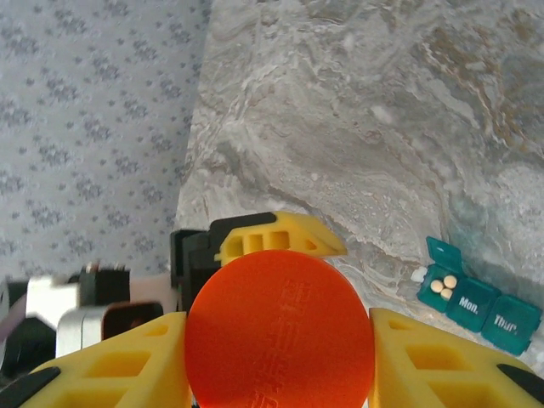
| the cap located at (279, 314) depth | 8 centimeters |
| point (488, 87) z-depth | 29 centimeters |
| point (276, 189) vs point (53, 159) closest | point (276, 189) |
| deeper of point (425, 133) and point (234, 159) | point (234, 159) |
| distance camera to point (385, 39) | 37 centimeters |
